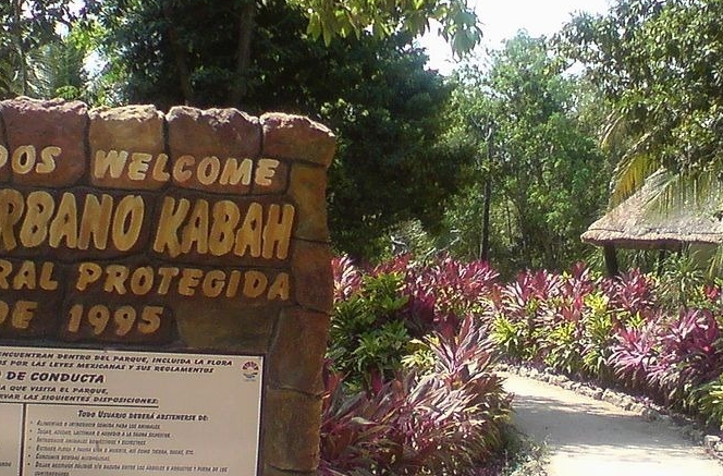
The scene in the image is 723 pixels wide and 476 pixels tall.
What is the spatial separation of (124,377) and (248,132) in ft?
4.37

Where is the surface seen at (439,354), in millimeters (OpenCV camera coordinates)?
(796, 1184, 14462)

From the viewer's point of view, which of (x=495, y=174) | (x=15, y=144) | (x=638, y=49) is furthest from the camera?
(x=495, y=174)

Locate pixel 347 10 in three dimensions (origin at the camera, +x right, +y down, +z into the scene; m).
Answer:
(-0.07, -1.29, 8.10)

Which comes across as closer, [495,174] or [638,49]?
[638,49]

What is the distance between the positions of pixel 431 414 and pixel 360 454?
1931 millimetres

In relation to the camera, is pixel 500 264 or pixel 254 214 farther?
pixel 500 264

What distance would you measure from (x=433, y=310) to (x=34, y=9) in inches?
225

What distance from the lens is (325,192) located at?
7.04 meters

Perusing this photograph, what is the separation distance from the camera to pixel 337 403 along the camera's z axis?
401 inches

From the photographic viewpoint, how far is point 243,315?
7123 millimetres

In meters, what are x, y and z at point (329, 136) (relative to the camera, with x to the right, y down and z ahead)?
(-0.16, -0.50, 7.14)

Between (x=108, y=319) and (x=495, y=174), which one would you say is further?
(x=495, y=174)

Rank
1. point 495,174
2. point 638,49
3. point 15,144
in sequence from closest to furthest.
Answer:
point 15,144 → point 638,49 → point 495,174

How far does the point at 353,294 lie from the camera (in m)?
15.4

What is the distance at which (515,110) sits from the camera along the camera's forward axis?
44101mm

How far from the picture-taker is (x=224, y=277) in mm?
7071

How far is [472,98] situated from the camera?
46092 mm

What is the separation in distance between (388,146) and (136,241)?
43.7 ft

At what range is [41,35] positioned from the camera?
1520 centimetres

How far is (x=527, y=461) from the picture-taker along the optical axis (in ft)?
43.3

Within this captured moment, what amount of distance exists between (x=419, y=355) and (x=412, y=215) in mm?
6984

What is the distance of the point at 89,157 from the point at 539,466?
7.02 m
